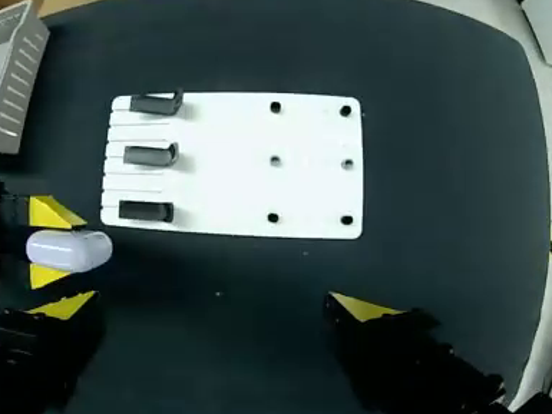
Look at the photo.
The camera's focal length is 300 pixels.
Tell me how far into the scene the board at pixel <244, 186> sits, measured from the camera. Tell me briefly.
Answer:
The board at pixel <244, 186> is at a depth of 12.7 inches.
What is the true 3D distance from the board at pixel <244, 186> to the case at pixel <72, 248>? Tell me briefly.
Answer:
Straight-line distance, the board at pixel <244, 186> to the case at pixel <72, 248>: 8.0 inches.
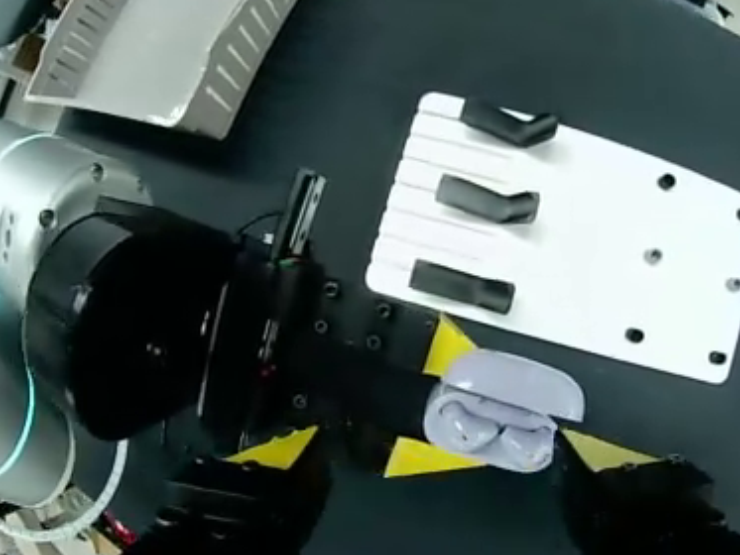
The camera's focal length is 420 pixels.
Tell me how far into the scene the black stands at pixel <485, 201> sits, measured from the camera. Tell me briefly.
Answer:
The black stands at pixel <485, 201> is at a depth of 10.5 inches.
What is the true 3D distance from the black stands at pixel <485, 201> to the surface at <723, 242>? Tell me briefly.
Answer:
Straight-line distance, the black stands at pixel <485, 201> to the surface at <723, 242>: 7.9 inches.
